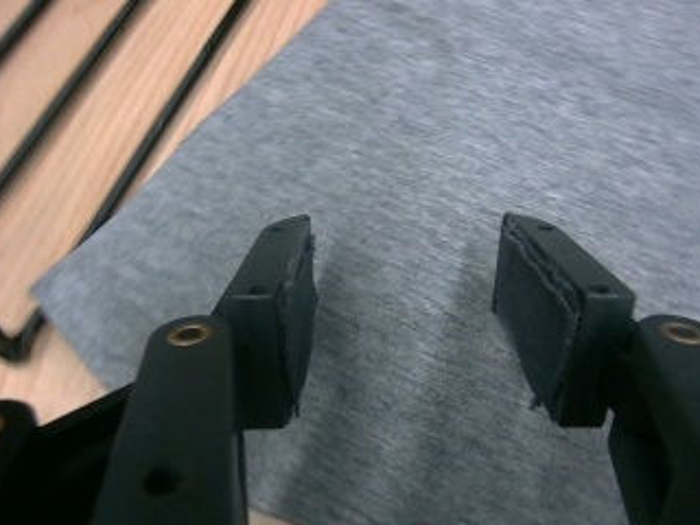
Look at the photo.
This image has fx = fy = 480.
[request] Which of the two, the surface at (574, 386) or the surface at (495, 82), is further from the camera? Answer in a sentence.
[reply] My answer is the surface at (495, 82).
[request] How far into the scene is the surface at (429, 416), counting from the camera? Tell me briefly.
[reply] About 9.4 centimetres.
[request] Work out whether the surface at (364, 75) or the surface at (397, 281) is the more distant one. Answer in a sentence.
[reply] The surface at (364, 75) is the more distant one.
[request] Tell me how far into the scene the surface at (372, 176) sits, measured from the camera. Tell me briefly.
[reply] Close to 11.7 centimetres.
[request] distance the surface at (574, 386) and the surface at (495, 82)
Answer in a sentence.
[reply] They're about 9.2 centimetres apart.
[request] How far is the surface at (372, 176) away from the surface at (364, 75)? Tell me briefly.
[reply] Just about 3.6 centimetres.
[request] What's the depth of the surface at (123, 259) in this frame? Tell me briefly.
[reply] Estimated at 10.9 centimetres.
